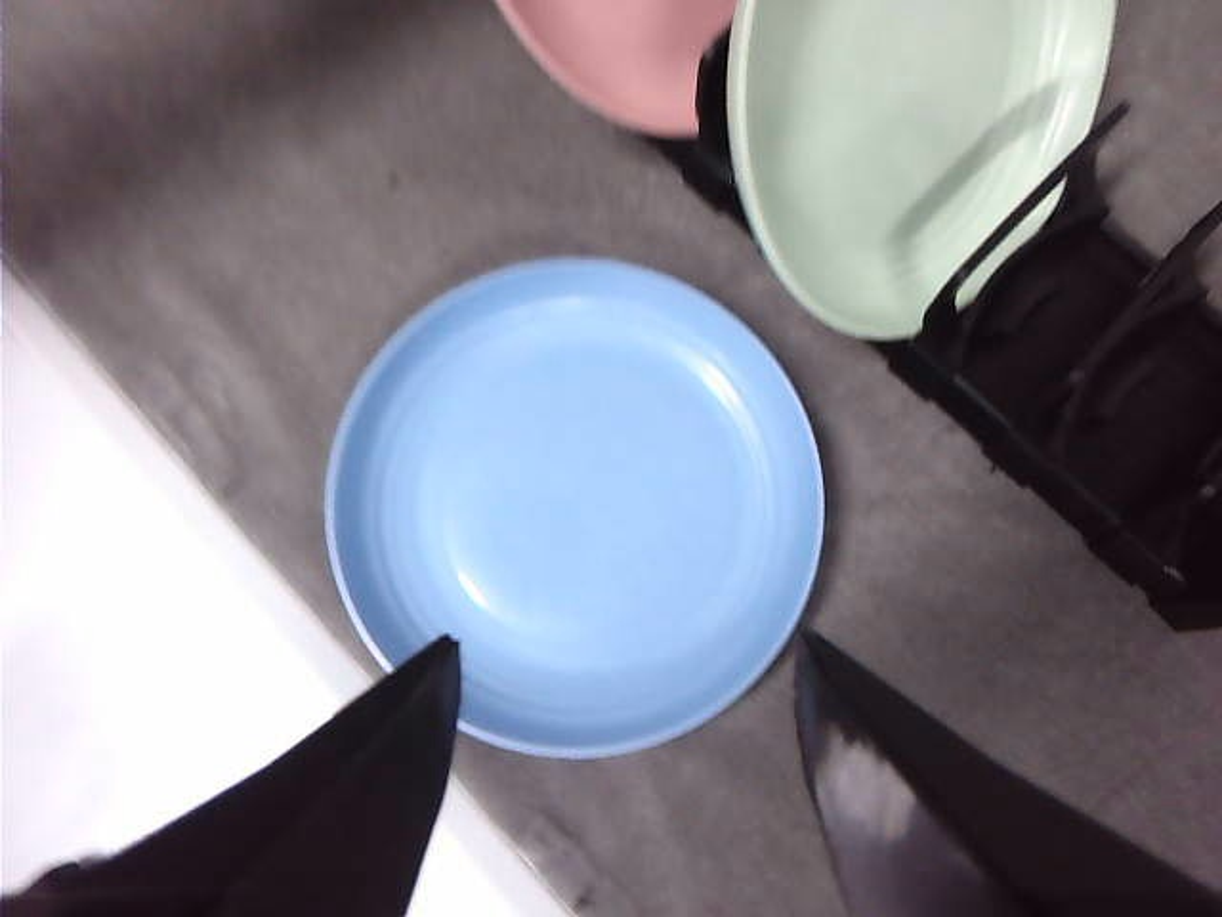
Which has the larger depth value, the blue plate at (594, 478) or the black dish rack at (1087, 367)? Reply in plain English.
From the camera's viewpoint, the farther of the blue plate at (594, 478) and the black dish rack at (1087, 367) is the blue plate.
